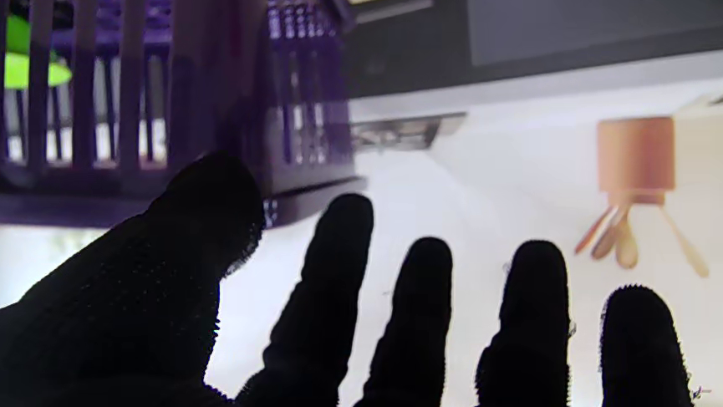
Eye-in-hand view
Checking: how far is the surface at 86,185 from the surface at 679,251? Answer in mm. Approx. 510 mm.
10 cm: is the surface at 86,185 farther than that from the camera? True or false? True.
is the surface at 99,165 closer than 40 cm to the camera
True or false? True.
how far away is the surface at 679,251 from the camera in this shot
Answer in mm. Approx. 452 mm.
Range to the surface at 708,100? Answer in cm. Approx. 41.4 cm.
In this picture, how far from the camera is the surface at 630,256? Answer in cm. Approx. 48.1 cm.
